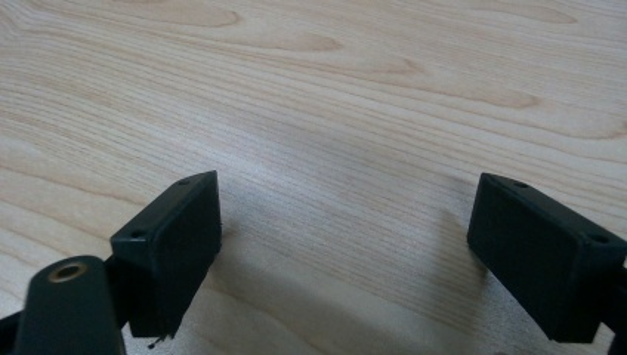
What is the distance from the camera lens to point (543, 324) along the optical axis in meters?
0.067

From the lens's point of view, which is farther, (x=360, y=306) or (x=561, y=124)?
(x=561, y=124)

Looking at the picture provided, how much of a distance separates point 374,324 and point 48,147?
0.426ft

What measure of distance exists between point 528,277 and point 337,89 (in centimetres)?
9.1

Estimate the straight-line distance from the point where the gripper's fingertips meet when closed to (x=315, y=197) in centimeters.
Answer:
0.9

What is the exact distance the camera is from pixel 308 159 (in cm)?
11.5

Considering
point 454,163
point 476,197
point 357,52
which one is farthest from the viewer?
point 357,52

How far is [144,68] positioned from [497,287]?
15.5 centimetres

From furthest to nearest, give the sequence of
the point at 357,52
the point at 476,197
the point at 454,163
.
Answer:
the point at 357,52
the point at 454,163
the point at 476,197

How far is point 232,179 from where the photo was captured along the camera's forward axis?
11.1cm

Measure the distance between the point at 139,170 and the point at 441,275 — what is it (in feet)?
0.348

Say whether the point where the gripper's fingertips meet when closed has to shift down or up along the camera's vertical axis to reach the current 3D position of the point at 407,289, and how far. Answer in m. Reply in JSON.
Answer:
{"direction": "down", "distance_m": 0.024}

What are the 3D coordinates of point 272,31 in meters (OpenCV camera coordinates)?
(-0.018, -0.067, 0.146)

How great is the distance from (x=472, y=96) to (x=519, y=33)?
4.8 centimetres

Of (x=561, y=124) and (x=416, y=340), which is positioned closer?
(x=416, y=340)

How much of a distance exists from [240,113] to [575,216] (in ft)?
0.349

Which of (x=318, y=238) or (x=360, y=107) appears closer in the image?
(x=318, y=238)

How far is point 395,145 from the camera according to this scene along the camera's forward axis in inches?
4.62

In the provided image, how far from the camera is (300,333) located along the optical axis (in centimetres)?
8.9

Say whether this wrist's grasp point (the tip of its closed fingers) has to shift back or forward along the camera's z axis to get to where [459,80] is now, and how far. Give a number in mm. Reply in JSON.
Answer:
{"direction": "forward", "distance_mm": 19}

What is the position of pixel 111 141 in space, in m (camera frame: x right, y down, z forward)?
(-0.075, -0.014, 0.119)

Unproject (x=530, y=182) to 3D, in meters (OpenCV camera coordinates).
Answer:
(0.075, 0.001, 0.110)

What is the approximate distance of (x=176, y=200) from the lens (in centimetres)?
7.2

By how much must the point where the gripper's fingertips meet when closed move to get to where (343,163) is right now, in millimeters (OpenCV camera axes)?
(2, -14, 2)

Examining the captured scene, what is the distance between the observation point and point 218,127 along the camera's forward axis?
0.398ft

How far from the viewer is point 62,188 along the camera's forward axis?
4.32 inches

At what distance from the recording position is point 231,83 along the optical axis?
0.132 meters
